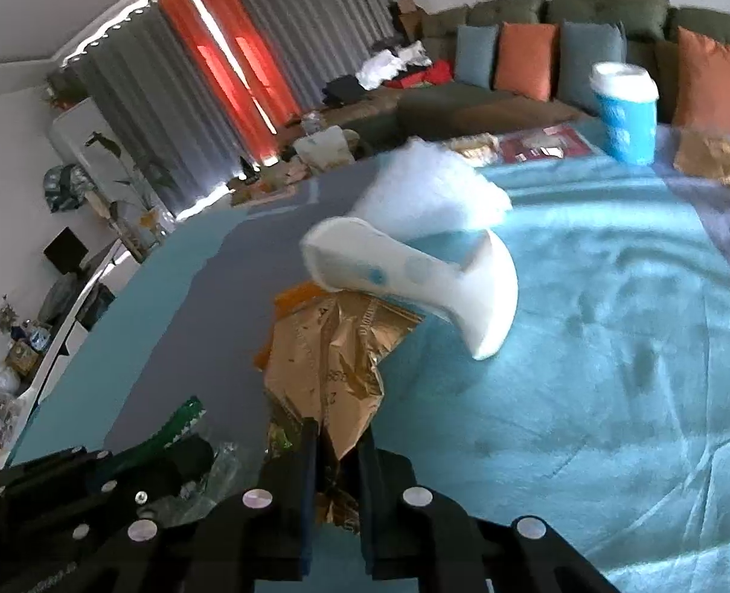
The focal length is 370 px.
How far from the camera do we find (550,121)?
44.13 inches

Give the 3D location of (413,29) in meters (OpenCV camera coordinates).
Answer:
(0.502, -2.505, 2.794)

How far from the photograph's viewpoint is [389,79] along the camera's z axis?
8.426 ft

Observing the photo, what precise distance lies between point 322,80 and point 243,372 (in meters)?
3.819

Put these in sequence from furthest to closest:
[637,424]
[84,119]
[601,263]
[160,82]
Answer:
[160,82], [84,119], [601,263], [637,424]

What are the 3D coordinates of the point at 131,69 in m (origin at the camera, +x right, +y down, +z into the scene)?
(-2.233, -2.382, 2.670)

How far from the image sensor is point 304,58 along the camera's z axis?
3.115 meters

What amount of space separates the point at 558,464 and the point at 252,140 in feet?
12.846

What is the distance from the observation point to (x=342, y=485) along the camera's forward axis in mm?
97

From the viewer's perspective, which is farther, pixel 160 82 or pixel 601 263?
pixel 160 82

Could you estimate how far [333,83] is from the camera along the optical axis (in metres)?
2.768

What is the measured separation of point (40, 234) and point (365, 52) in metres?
3.396

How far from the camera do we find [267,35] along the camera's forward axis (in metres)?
2.895

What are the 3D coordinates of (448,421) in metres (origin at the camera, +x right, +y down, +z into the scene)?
(0.035, 0.051, 0.145)

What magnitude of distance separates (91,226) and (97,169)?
0.547 metres

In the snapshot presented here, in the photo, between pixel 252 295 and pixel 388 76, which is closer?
pixel 252 295

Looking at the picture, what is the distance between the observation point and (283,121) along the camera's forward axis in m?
3.413

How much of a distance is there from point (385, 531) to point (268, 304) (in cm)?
20.6

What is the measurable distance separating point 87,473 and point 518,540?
0.166 meters

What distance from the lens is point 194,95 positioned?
3.040 m

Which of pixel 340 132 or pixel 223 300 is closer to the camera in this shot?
pixel 223 300

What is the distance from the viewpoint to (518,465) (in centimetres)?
11.9

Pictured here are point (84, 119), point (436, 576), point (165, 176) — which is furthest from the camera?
point (165, 176)
